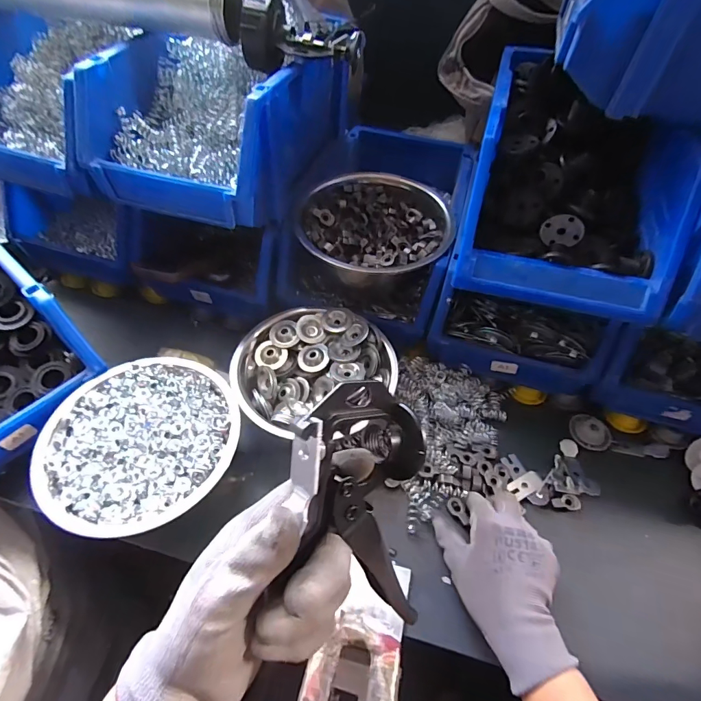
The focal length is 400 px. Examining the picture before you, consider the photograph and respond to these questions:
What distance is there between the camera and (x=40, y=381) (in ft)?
1.472

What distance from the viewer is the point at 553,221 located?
17.11 inches

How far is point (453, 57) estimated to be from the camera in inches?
22.56

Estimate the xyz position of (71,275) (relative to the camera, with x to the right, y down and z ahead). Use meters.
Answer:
(-0.419, -0.113, 0.603)

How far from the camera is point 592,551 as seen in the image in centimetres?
42.6

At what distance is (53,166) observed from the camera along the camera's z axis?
443mm

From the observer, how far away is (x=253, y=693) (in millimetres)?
432

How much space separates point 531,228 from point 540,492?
29.1 cm

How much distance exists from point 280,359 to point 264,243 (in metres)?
0.143

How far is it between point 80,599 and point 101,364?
400 mm

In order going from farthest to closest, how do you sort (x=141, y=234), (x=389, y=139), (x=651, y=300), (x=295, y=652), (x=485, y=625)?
(x=389, y=139) > (x=141, y=234) > (x=651, y=300) > (x=485, y=625) > (x=295, y=652)

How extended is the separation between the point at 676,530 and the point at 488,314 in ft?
0.997

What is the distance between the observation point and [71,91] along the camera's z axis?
0.405m

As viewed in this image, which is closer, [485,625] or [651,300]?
[485,625]

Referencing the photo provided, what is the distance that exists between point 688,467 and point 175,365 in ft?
2.004

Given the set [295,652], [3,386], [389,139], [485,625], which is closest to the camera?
[295,652]

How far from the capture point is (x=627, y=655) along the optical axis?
0.407m

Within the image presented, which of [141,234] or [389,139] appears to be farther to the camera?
[389,139]

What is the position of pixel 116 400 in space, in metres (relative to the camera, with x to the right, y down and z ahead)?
(-0.249, 0.053, 0.426)

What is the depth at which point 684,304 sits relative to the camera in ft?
1.160

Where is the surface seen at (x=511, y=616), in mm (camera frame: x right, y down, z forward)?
(132, 218, 328)

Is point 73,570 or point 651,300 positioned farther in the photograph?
point 73,570

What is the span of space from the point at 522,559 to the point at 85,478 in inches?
15.94
